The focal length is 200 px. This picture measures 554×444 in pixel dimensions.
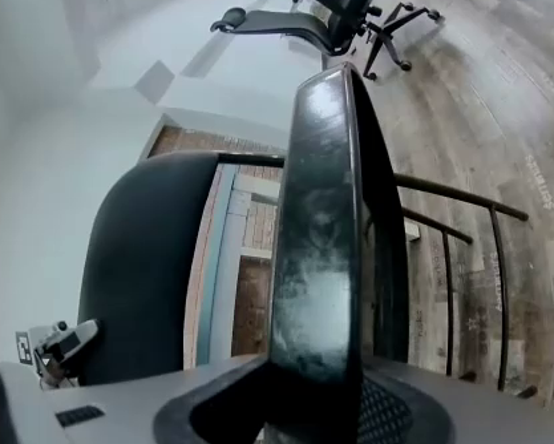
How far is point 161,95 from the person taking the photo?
1.420 metres

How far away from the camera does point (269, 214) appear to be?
1.469 meters

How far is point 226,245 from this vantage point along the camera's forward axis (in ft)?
1.619

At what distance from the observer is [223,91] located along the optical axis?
1.564 metres

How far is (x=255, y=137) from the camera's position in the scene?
165.7 cm

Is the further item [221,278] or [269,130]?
[269,130]

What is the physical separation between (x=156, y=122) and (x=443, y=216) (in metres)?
1.859

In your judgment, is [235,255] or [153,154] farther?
[153,154]

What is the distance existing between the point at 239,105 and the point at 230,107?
0.248 feet

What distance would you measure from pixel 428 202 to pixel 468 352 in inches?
23.27

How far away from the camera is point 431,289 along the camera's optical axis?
597 millimetres

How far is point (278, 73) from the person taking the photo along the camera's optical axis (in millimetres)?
2233

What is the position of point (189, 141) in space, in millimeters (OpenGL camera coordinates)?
(-700, 650, -1554)

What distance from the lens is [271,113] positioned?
1.596 meters

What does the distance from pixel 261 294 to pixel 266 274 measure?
139 mm

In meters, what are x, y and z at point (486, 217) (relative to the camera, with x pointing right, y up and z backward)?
(0.663, 0.045, -0.450)

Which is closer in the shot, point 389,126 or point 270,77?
point 389,126
